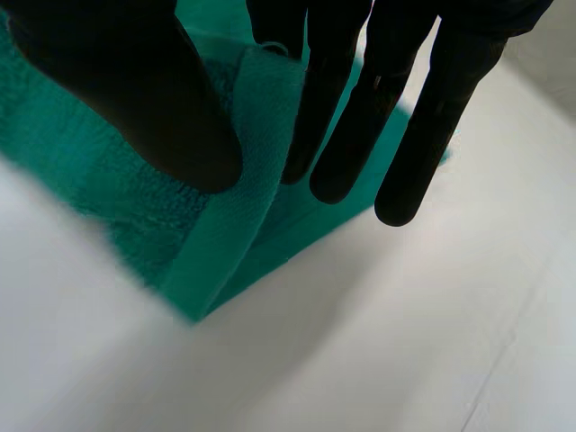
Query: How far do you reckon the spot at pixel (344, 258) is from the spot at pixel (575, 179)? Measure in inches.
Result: 14.4
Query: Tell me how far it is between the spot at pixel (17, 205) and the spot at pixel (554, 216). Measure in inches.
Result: 17.0
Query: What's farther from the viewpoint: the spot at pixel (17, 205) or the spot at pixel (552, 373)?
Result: spot at pixel (552, 373)
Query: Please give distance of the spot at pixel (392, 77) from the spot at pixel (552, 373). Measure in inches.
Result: 9.4
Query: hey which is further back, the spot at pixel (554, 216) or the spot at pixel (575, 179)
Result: spot at pixel (575, 179)
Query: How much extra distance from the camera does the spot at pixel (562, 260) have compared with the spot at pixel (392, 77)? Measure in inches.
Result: 7.4
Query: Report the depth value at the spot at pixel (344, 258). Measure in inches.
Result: 8.5
